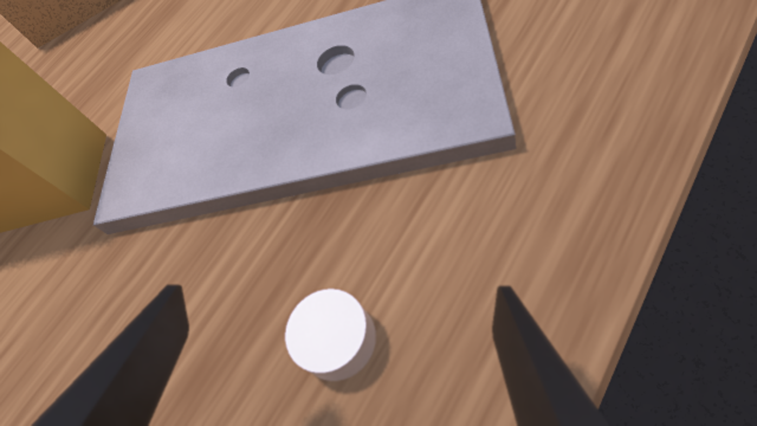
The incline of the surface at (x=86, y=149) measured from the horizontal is 90°.
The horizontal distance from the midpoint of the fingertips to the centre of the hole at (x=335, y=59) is 12.5 cm.
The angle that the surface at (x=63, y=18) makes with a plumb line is 0°.
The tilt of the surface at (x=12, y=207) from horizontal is 90°.
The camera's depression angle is 56°.
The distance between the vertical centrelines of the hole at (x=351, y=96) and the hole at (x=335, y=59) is 2.4 cm.
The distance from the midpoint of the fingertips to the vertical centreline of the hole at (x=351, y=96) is 10.1 cm.
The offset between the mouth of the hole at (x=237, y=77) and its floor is 0.4 cm.
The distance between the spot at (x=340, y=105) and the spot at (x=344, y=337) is 9.9 cm.
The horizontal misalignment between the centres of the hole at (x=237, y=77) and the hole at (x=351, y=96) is 6.0 cm.
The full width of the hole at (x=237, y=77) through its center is 1.1 cm.
